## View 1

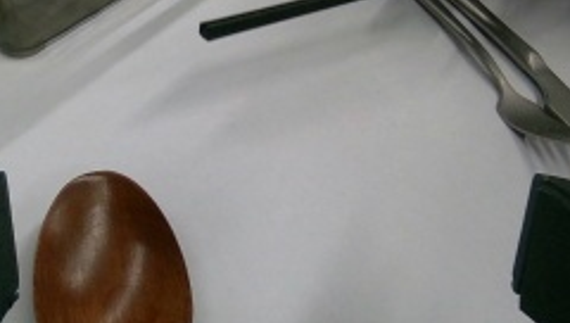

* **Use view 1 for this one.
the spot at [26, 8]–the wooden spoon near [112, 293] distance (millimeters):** 128
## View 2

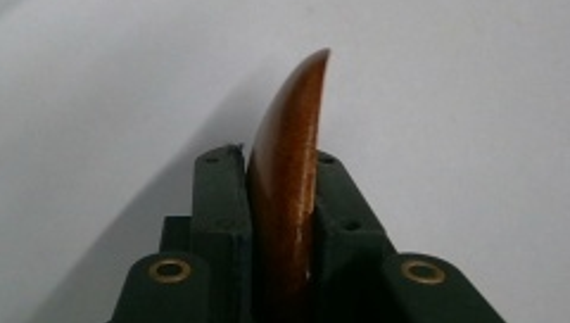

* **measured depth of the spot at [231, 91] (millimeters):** 134
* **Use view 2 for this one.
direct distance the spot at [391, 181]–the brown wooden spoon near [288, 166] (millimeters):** 57
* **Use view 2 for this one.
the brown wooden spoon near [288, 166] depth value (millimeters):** 86
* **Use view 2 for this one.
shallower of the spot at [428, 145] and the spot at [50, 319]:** spot at [50, 319]
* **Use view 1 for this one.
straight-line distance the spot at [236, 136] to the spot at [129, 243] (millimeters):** 72
